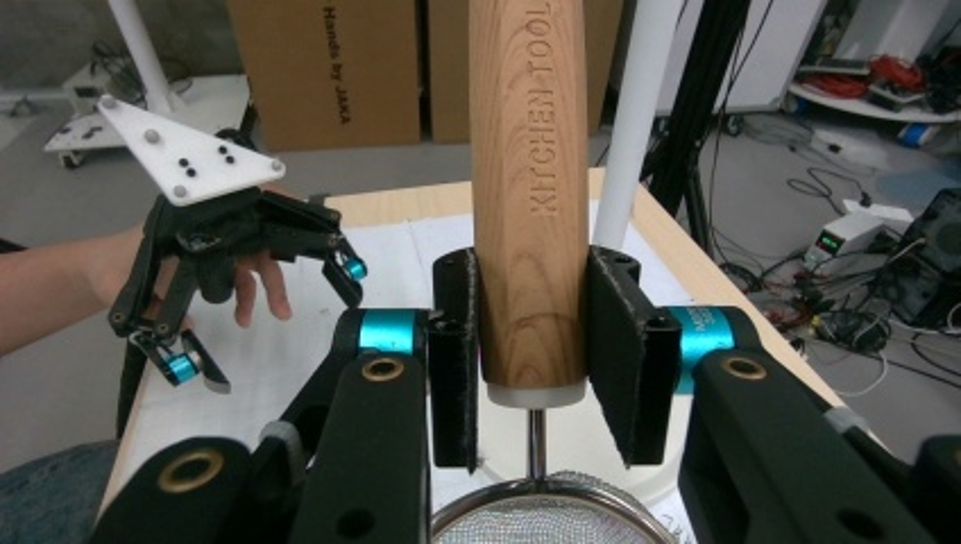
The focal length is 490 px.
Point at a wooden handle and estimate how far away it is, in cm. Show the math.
Location: (529, 87)
Edges: (474, 204), (585, 204)
Size in the image = 585 − 474 = 111 px
Real size ≈ 2.3 cm
Distance from the camera = focal length × real size / size in the image = 490 × 2.3 / 111 = 10.2 cm
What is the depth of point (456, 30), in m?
1.759
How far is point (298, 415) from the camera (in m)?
0.069
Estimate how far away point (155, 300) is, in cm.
28.7
